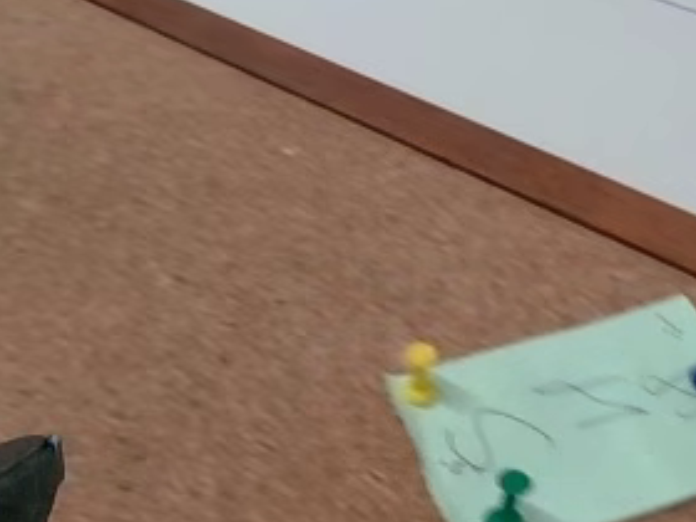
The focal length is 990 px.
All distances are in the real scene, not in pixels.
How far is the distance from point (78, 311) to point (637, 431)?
13.2cm

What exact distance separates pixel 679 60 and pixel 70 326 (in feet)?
0.66

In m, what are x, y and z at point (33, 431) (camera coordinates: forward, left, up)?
(0.212, 0.070, -0.038)

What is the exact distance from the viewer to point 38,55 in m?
0.32

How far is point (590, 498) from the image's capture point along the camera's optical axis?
193 millimetres

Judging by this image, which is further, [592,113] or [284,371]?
[592,113]

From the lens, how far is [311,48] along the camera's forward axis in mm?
333

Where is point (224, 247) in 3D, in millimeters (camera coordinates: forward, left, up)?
(251, 31, 3)

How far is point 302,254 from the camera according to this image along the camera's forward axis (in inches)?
9.74

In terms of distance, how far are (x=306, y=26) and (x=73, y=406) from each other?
0.579 feet

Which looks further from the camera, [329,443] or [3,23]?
[3,23]

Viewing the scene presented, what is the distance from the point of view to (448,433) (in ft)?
0.67

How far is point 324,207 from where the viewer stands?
26.0 cm

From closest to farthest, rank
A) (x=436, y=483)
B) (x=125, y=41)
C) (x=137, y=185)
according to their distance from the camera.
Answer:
(x=436, y=483), (x=137, y=185), (x=125, y=41)

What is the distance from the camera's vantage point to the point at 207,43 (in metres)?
0.32

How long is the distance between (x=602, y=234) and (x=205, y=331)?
100 mm

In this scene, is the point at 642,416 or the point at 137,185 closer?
the point at 642,416

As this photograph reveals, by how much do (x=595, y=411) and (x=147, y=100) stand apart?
0.17 metres

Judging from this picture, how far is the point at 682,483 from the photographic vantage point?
0.638 ft

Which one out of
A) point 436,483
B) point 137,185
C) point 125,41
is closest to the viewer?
point 436,483

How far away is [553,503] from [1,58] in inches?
9.14

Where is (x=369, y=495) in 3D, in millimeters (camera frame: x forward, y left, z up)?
(196, -4, -48)

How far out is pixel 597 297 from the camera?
0.763ft
